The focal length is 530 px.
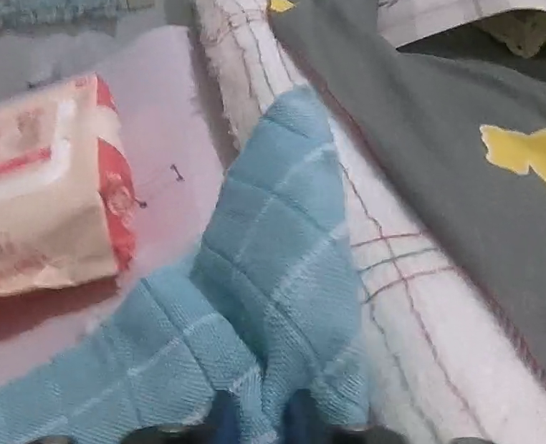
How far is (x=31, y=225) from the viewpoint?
0.233m

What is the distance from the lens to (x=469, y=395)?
14.9 cm

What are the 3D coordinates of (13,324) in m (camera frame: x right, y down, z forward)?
(-0.127, 0.048, 0.239)

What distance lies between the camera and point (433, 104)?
0.303 metres

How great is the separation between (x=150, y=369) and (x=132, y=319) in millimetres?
30

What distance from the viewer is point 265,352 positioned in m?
0.151

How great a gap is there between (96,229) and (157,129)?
145 millimetres

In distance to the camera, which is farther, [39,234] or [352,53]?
[352,53]

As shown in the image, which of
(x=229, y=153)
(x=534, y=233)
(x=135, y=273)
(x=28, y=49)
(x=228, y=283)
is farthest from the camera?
(x=28, y=49)

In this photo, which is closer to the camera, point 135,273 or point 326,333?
point 326,333

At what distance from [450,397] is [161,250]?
16.2cm

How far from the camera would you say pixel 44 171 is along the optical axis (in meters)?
0.260

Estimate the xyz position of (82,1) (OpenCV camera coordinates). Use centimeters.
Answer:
(-60.4, -72.9, 155.9)

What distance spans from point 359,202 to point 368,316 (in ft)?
0.200

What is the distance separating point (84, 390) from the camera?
0.184 meters

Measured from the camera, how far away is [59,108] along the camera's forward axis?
31.9cm

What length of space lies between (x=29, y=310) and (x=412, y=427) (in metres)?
0.190

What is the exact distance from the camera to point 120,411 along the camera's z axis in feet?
0.538

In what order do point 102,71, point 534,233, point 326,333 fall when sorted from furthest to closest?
point 102,71 → point 534,233 → point 326,333

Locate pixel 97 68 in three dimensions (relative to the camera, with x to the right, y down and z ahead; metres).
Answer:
(-0.178, -0.161, 0.516)

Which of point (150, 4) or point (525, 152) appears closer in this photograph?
point (525, 152)

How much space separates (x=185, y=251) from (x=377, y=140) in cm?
10.7

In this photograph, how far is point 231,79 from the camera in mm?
326
